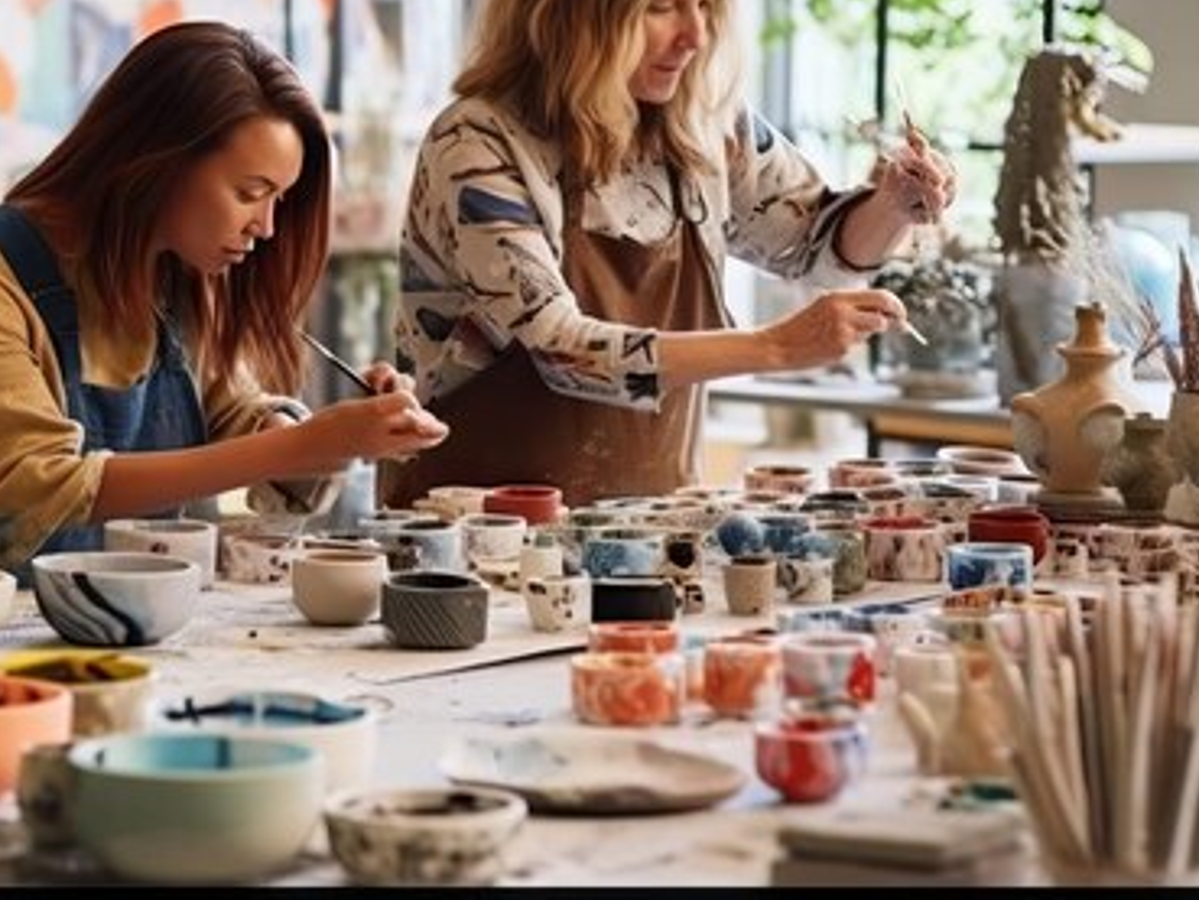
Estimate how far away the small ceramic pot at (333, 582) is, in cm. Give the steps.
Edges: (290, 572), (389, 572)
Physical size ≈ 10.3 cm
Size in pixels = 389 − 290 = 99 px
Focal length ≈ 3820 px
Depth = focal length × physical size / size in pixels = 3820 × 10.3 / 99 = 397.4 cm
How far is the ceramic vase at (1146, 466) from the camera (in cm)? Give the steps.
Edges: (1143, 412), (1143, 520)
Physical size ≈ 13.1 cm
Size in pixels = 520 − 412 = 108 px
Depth = focal length × physical size / size in pixels = 3820 × 13.1 / 108 = 463.4 cm
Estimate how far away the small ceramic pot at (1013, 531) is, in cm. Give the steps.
Edges: (969, 515), (1048, 542)
Physical size ≈ 9.7 cm
Size in pixels = √((1048 − 969)² + (542 − 515)²) = 83 px
Depth = focal length × physical size / size in pixels = 3820 × 9.7 / 83 = 446.4 cm
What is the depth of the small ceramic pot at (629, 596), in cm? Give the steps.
Edges: (590, 599), (679, 599)
Physical size ≈ 9.1 cm
Size in pixels = 679 − 590 = 89 px
Depth = focal length × physical size / size in pixels = 3820 × 9.1 / 89 = 390.6 cm
